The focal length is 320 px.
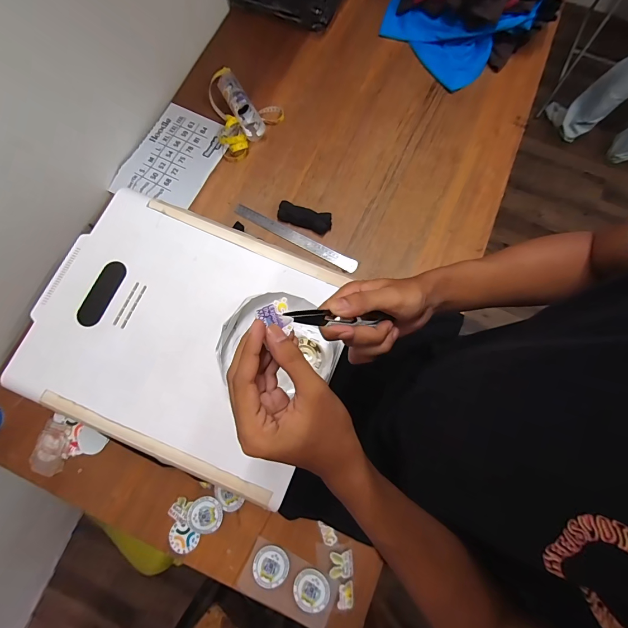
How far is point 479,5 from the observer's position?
812 millimetres

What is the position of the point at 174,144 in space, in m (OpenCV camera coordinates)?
(-0.362, -0.441, 0.841)

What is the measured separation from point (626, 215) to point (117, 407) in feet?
7.890

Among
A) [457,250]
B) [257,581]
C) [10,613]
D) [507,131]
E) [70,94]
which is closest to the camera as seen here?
[257,581]

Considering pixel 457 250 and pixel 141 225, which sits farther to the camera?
pixel 457 250

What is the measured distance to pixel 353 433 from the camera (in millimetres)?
267

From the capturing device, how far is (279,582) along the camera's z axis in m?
0.608

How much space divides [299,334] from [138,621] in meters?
1.562

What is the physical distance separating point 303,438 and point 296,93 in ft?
3.110

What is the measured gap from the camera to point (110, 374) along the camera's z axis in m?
0.533

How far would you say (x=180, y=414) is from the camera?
20.76 inches

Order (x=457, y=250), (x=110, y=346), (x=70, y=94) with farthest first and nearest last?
1. (x=70, y=94)
2. (x=457, y=250)
3. (x=110, y=346)

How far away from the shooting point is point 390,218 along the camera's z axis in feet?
2.580

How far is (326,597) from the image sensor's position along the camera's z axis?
1.943 ft

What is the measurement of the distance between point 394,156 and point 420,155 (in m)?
0.064

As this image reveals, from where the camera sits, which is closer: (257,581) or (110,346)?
(110,346)

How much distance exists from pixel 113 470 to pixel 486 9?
54.96 inches

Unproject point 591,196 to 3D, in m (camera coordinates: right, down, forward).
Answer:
(1.527, -0.646, 1.778)

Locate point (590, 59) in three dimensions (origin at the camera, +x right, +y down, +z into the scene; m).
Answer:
(1.432, -1.319, 1.678)

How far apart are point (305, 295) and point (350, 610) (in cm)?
58.3

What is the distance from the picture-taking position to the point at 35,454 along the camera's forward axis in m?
0.675

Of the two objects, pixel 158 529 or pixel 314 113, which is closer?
pixel 158 529

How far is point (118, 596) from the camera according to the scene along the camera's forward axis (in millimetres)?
1323
